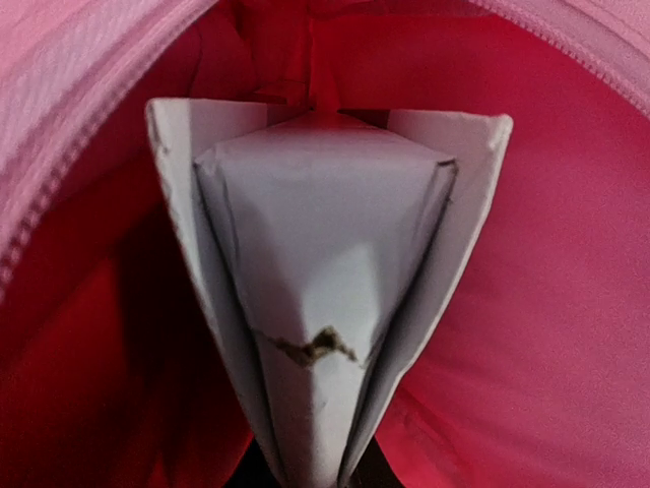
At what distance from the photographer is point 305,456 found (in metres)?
0.059

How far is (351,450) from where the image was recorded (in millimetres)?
63
